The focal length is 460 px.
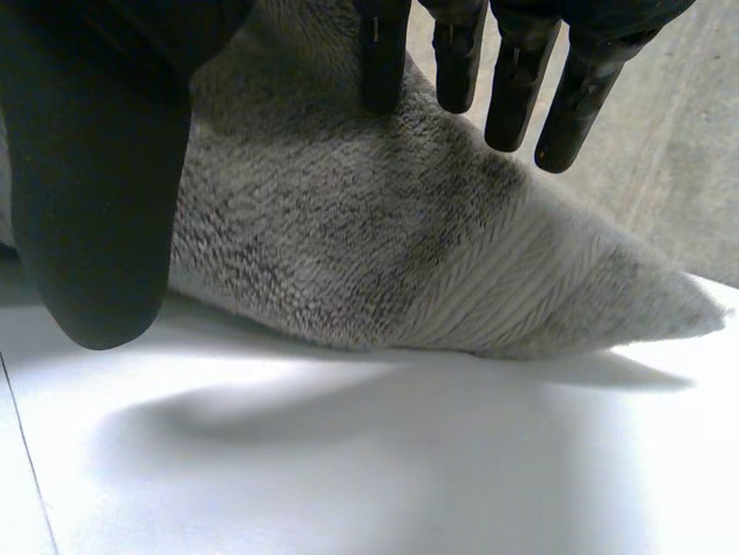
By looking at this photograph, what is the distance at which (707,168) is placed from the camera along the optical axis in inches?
17.51

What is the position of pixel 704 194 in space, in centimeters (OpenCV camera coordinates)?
(33.8, -7.9, 44.8)

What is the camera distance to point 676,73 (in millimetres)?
455

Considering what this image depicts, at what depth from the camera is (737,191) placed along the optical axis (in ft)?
1.409

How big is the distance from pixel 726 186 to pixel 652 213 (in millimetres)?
66

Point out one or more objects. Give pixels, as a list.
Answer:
- towel (381, 256)

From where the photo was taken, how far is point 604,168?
51.2 cm

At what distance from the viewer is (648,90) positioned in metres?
0.474

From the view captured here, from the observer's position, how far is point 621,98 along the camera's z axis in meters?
0.492

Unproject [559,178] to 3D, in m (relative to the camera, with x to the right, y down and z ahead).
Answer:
(0.235, -0.115, 0.548)

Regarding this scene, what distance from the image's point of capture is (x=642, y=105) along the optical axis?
1.573 ft

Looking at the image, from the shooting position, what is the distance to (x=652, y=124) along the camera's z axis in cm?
47.4
